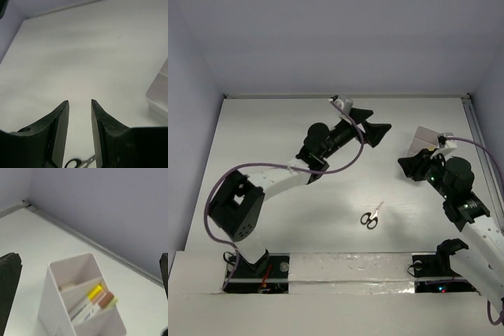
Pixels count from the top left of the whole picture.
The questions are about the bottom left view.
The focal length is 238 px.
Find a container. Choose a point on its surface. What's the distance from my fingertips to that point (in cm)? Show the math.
Where the fingertips would meet: at (89, 257), depth ≈ 14.9 cm
Container: at (62, 326), depth ≈ 37.5 cm
Ahead = object depth − fingertip depth = 37.5 − 14.9 = 22.6 cm
Right of the fingertips ≈ -5.2 cm
Down from the fingertips ≈ 13.3 cm
Distance = √(ahead² + right² + down²) = √(22.6² + (-5.2)² + 13.3²) = 26.7 cm
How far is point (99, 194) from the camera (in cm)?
69.0
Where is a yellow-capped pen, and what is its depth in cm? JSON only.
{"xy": [96, 292], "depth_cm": 42.4}
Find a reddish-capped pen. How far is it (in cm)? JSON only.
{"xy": [107, 299], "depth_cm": 40.5}
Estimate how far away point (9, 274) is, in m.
0.133
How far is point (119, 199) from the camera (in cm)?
66.8
